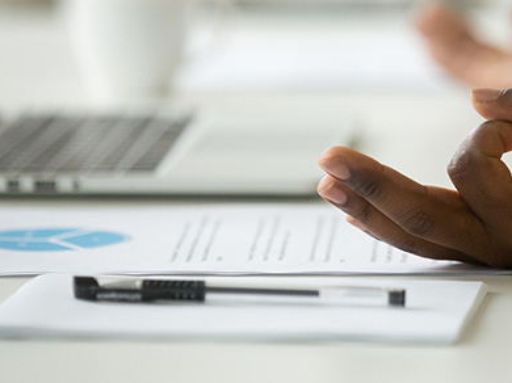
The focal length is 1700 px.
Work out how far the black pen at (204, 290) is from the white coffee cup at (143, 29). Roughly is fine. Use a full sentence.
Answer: The black pen at (204, 290) and the white coffee cup at (143, 29) are 505 mm apart.
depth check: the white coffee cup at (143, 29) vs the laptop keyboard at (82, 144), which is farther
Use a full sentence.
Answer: Of the white coffee cup at (143, 29) and the laptop keyboard at (82, 144), the one sitting further away is the white coffee cup.
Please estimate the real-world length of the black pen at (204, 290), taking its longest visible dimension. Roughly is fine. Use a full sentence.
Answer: The physical length of the black pen at (204, 290) comes to roughly 136 mm.
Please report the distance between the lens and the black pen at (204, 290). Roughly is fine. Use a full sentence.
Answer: In camera coordinates, the black pen at (204, 290) has a depth of 702 mm.
